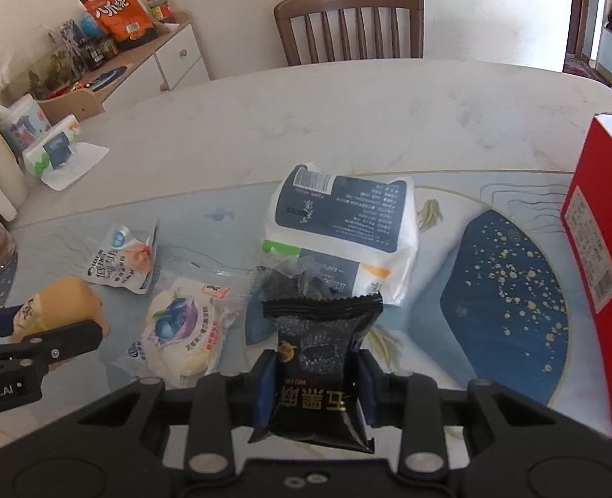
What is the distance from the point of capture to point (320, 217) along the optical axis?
0.25 m

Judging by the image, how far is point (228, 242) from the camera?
321 millimetres

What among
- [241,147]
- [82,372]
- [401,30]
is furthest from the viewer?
[401,30]

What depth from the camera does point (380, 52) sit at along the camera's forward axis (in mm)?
1046

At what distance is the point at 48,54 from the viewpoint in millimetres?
693

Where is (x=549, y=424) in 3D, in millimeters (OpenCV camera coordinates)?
(52, 37, 58)

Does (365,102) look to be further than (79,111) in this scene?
No

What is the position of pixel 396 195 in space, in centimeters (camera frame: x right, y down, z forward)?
(5.8, -3.5, 23.0)

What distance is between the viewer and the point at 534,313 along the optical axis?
224 millimetres

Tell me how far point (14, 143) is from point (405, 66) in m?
0.74

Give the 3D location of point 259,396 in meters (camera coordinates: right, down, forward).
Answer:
(-0.013, 0.039, 0.092)

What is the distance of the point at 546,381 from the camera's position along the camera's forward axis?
191mm

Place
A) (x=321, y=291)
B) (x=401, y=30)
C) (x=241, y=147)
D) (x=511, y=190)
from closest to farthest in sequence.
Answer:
(x=321, y=291) < (x=511, y=190) < (x=241, y=147) < (x=401, y=30)

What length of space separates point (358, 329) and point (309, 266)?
0.421 ft

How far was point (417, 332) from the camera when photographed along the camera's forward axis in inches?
9.26

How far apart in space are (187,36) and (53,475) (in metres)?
1.23

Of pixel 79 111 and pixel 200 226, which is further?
pixel 79 111

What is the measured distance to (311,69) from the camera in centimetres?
53.2

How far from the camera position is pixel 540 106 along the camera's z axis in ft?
1.28

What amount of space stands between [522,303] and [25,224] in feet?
2.06

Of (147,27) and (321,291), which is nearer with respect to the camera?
(321,291)

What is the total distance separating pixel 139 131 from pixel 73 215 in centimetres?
17.9

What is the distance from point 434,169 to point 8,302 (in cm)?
51.4
